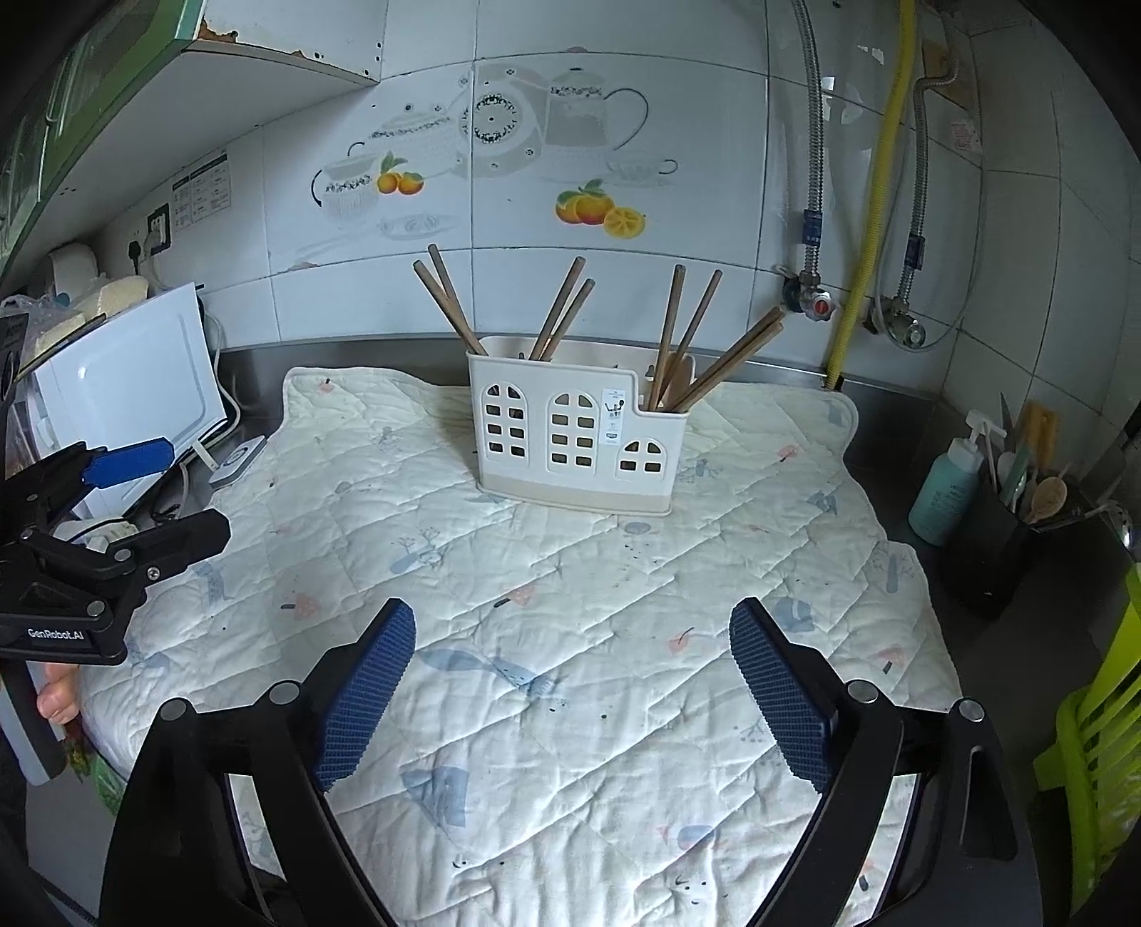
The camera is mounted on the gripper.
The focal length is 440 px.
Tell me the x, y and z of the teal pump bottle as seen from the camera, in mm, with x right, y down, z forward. (420, 14, 355)
